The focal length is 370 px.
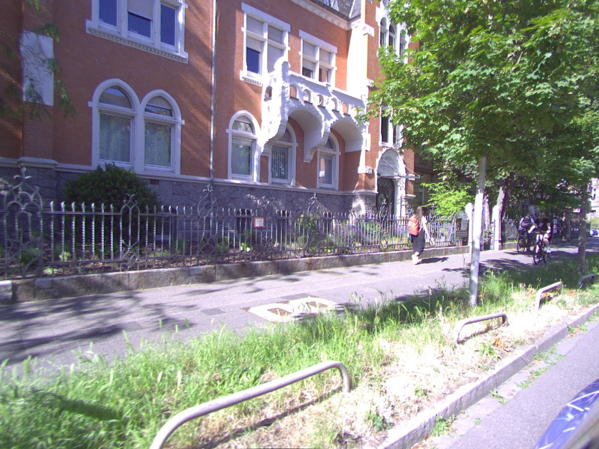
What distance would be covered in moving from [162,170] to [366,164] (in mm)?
9705

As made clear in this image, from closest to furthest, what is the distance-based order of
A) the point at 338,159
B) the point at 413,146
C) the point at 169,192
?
the point at 413,146 < the point at 169,192 < the point at 338,159

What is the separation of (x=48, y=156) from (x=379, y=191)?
13.9 metres

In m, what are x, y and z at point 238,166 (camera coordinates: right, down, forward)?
(-2.52, -2.29, 15.10)

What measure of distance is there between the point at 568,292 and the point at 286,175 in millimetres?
11738

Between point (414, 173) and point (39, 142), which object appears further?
point (414, 173)

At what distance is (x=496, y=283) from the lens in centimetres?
803

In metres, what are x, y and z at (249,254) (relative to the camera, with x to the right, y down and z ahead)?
(-1.20, 0.69, 8.84)

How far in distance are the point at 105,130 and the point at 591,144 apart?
13.5 meters

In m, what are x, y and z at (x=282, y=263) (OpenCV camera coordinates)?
(-0.40, 0.84, 8.35)

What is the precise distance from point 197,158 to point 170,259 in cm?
660

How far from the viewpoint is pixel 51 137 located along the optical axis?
31.7ft

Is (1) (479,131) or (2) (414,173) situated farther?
(2) (414,173)

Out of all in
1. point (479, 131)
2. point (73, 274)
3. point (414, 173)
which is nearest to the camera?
point (479, 131)

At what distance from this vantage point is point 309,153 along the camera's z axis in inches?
664

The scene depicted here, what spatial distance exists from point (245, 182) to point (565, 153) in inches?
405

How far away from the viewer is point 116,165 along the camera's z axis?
37.8 feet

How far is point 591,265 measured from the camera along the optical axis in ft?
33.9

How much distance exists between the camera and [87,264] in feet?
21.4

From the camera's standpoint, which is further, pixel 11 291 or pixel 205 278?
pixel 205 278

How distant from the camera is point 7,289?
4.94 metres

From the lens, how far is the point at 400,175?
1909 cm

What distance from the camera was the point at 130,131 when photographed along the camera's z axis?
11799mm
